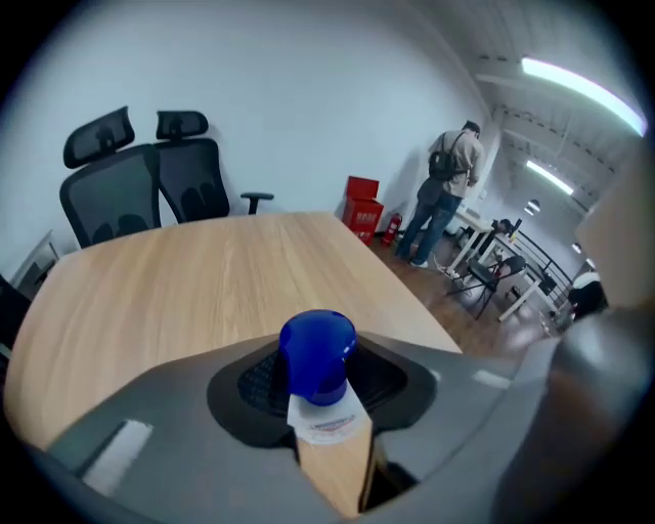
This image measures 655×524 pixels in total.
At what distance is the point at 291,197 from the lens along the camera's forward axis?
107.2 cm

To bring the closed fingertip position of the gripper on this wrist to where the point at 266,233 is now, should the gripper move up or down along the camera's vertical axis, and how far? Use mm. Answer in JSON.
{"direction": "up", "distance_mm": 119}

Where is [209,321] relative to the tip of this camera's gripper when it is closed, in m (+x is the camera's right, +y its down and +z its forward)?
(-0.169, 0.031, 0.063)

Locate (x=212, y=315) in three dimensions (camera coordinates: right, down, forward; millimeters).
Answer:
(-161, 78, 181)

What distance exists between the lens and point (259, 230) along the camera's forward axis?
370 mm

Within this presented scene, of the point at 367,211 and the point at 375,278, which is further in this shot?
the point at 367,211

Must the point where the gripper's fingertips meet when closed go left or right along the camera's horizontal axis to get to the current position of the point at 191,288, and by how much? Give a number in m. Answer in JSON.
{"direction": "left", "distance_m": 0.229}

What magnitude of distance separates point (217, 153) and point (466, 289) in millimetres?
2319

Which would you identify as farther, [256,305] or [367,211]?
[367,211]

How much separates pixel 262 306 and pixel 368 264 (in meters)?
0.248

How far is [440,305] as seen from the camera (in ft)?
3.684

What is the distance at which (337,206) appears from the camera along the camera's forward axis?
130.4 centimetres

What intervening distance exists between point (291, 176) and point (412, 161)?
1.209m

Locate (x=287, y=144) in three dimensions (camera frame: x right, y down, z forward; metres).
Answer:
(-0.247, -0.720, 0.815)

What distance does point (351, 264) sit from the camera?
343mm

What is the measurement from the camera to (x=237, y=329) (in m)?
0.179

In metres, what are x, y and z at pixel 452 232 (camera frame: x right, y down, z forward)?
(2.476, -0.538, 2.515)

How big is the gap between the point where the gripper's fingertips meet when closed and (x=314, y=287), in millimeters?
162

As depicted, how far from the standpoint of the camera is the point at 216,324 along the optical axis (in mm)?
173

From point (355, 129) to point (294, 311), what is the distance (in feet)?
4.070

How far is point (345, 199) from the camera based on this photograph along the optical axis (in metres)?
1.288

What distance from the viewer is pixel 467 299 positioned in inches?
48.86

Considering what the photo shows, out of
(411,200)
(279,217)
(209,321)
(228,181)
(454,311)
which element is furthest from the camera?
(411,200)

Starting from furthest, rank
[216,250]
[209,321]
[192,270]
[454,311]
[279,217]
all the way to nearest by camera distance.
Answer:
[454,311], [279,217], [216,250], [192,270], [209,321]

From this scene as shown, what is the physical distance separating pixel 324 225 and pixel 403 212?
5.277 ft

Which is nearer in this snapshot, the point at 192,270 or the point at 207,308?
the point at 207,308

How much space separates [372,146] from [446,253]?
183.7 centimetres
